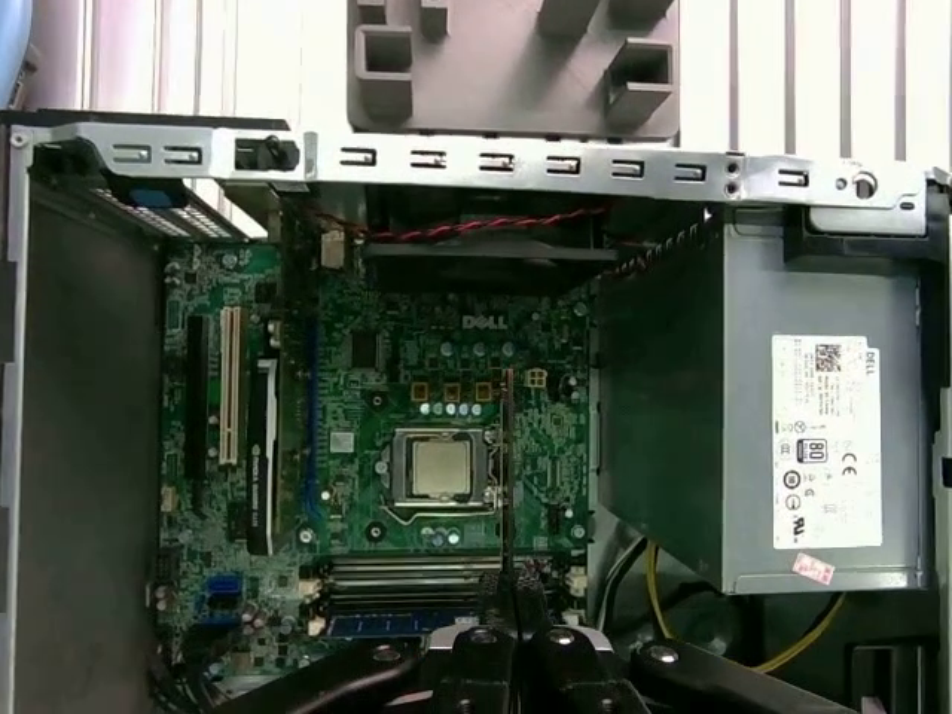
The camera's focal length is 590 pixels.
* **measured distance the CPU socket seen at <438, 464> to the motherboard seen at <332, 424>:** 0.065 m
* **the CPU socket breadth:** 0.055 m
